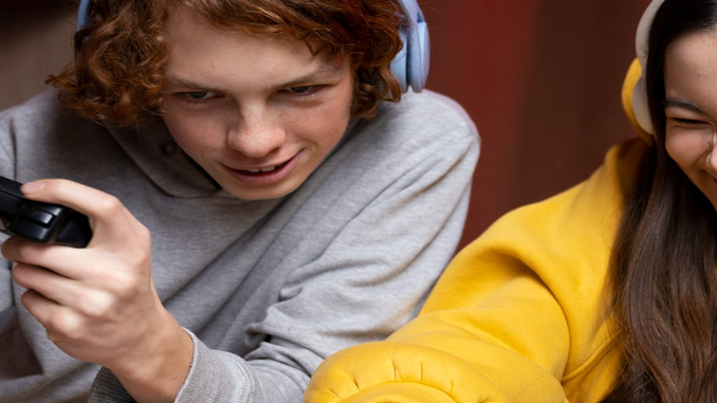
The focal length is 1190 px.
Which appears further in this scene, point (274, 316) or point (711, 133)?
point (274, 316)

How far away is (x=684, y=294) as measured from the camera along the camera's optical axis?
1085 mm

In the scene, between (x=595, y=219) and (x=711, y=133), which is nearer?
(x=711, y=133)

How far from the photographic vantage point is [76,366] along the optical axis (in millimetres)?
1247

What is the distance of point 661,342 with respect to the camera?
1.07 metres

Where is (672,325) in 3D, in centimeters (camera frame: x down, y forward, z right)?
(11, 107, 28)

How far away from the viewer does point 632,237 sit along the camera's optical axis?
1136 mm

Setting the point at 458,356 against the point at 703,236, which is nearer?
the point at 458,356

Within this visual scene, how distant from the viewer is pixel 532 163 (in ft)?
8.93

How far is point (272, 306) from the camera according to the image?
4.06 feet

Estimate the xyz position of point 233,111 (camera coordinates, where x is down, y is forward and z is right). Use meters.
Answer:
(-0.08, 1.13, -0.12)

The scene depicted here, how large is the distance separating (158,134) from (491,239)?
1.27ft

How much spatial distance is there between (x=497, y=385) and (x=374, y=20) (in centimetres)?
39

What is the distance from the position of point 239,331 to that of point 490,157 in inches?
57.2

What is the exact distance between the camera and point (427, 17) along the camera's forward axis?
2.63 m

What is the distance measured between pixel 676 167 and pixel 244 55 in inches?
16.4

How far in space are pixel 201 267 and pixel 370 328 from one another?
229mm

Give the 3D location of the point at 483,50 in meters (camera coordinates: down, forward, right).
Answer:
(-0.33, 2.65, 0.28)

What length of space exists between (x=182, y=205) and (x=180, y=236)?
3 centimetres

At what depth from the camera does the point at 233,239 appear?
1.32 m

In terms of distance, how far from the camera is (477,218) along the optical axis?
8.94 feet
